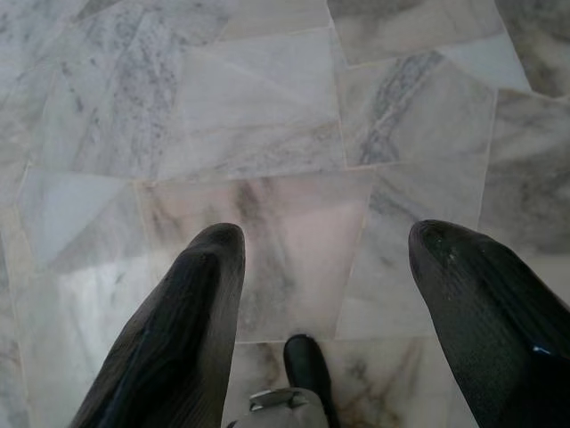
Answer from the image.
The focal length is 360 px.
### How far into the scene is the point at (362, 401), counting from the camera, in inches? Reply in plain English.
The point at (362, 401) sits 25.6 in from the camera.

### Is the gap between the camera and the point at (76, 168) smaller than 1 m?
yes

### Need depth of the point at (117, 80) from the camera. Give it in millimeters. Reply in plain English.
From the lens, the point at (117, 80) is about 838 mm away.

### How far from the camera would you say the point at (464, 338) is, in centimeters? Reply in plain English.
The z-distance from the camera to the point at (464, 338) is 7.3 cm.

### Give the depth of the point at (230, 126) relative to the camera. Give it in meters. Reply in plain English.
The point at (230, 126) lies at roughly 0.775 m from the camera.

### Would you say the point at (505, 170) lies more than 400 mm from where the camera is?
yes

